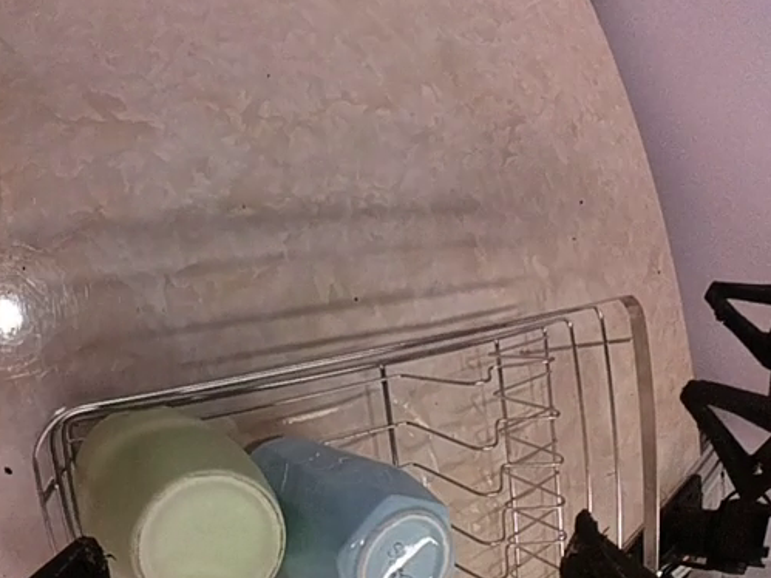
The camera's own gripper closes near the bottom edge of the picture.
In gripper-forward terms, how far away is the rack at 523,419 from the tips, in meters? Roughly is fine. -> Around 0.29 meters to go.
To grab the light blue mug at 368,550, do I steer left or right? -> right
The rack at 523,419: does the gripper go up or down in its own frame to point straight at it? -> In the gripper frame, the vertical direction toward the rack at 523,419 is down.
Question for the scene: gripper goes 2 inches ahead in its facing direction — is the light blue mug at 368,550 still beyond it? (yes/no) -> yes
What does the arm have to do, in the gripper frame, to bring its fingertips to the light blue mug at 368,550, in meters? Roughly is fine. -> Go 0.01 meters to the right, 0.09 meters down and 0.07 meters forward.
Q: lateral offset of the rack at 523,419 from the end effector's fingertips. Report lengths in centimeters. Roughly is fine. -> Estimate: 17 centimeters to the right.
